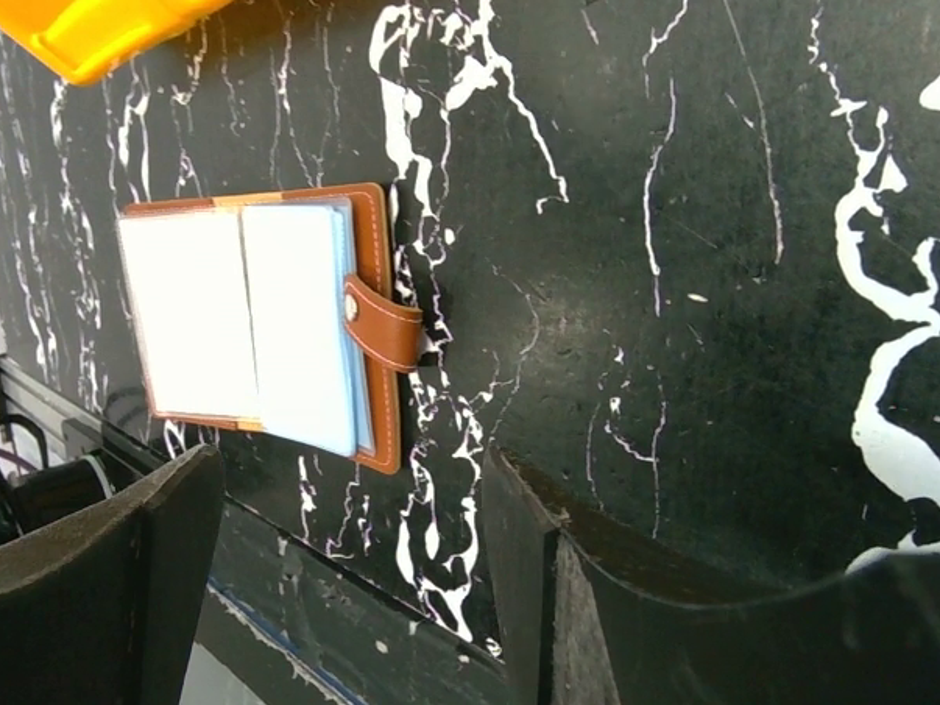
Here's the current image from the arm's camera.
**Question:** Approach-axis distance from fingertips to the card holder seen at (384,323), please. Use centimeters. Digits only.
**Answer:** 7.4

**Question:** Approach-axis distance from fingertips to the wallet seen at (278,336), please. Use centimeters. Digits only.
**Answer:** 10.7

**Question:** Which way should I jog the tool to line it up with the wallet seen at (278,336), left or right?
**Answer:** left

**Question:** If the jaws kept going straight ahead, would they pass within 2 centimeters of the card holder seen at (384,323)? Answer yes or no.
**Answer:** no

